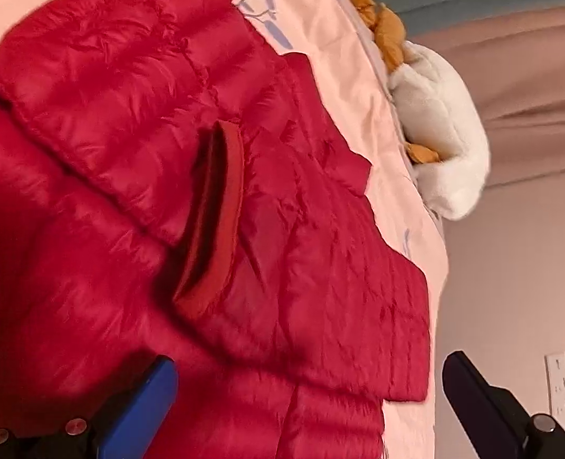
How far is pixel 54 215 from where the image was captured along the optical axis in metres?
0.095

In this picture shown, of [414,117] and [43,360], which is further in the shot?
[414,117]

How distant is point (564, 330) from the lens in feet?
2.763

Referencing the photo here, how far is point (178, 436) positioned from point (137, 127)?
0.419ft

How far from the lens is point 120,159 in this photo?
11.3cm

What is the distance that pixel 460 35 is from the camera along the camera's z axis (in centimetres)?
100.9

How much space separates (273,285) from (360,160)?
272 mm

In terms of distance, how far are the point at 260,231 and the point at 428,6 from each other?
1349mm

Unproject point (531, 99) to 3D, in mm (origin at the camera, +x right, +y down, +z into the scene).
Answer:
(1052, -609, 1027)

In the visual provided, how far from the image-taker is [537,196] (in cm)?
125.3

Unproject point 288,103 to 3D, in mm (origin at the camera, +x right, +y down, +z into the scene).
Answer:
(3, -99, 242)

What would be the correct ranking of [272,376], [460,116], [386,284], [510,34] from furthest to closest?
[510,34]
[460,116]
[386,284]
[272,376]

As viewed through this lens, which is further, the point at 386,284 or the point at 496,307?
the point at 496,307

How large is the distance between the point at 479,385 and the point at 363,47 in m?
0.535

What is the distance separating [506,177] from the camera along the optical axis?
1.374 meters

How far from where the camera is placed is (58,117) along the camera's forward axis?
9.3 centimetres

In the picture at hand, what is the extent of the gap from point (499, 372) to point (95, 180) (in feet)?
4.242

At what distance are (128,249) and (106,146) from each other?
1.61 inches

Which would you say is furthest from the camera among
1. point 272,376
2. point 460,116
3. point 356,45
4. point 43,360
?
point 460,116

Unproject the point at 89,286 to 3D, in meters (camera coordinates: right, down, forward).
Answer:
(-0.069, 0.018, 0.100)

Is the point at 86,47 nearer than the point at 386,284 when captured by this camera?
Yes

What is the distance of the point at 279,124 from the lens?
0.717 ft

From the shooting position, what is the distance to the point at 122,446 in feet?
0.214
